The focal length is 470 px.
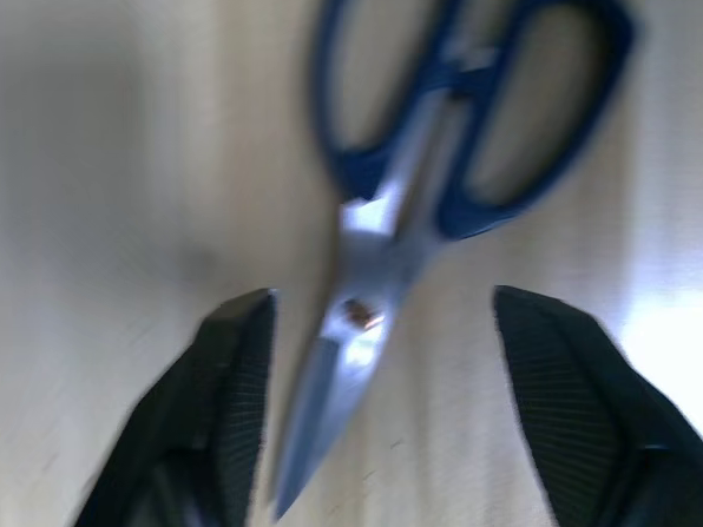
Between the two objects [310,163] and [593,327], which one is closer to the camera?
[593,327]

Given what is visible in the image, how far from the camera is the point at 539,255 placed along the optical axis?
133mm

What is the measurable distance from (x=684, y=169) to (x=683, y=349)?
53mm

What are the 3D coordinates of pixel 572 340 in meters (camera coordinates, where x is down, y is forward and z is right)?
(0.012, 0.074, 0.035)

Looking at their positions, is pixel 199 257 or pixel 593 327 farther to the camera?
pixel 199 257

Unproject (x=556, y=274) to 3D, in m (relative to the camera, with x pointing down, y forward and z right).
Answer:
(0.003, 0.134, 0.059)

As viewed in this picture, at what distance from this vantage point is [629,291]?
13.6 centimetres

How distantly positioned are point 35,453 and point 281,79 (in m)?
0.152

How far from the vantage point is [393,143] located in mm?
127

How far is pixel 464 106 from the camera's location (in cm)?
12.6

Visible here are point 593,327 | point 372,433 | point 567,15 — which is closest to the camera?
point 593,327

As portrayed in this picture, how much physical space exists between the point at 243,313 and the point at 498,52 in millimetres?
96

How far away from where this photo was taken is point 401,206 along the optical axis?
5.08 inches

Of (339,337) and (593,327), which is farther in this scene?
(339,337)

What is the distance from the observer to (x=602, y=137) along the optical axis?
0.129 m

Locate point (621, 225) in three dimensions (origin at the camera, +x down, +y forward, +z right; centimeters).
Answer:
(-1.1, 13.3, 7.7)

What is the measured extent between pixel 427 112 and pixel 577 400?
0.084 m

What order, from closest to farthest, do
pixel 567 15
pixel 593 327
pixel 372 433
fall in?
pixel 593 327 < pixel 567 15 < pixel 372 433

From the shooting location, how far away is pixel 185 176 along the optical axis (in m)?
0.140

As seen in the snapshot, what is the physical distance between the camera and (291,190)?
137mm

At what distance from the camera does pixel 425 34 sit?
0.420 feet

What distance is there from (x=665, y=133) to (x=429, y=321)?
84mm

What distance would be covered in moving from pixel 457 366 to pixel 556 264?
0.041 metres
